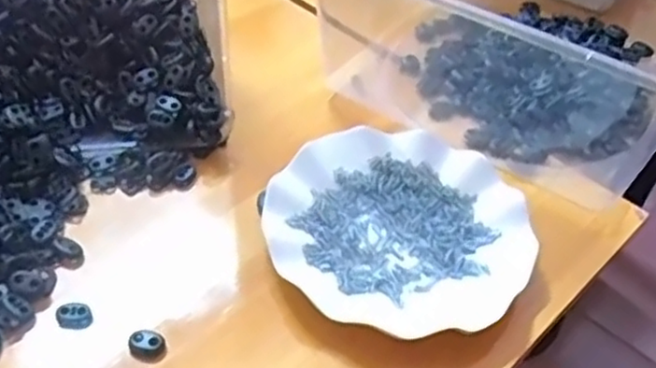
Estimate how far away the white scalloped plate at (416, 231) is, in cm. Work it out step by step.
Endpoints: (263, 234), (536, 236)
True span ≈ 19.2 cm
Span in pixels = sqrt((536 - 263)^2 + (236 - 234)^2) = 273 px
Focal length ≈ 690 px
Distance from the camera = focal length * true span / span in pixels = 690 * 19.2 / 273 = 48.5 cm
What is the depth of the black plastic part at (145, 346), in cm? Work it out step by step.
Endpoints: (128, 346), (166, 346)
True span ≈ 2.3 cm
Span in pixels = 166 - 128 = 38 px
Distance from the camera = focal length * true span / span in pixels = 690 * 2.3 / 38 = 41.8 cm
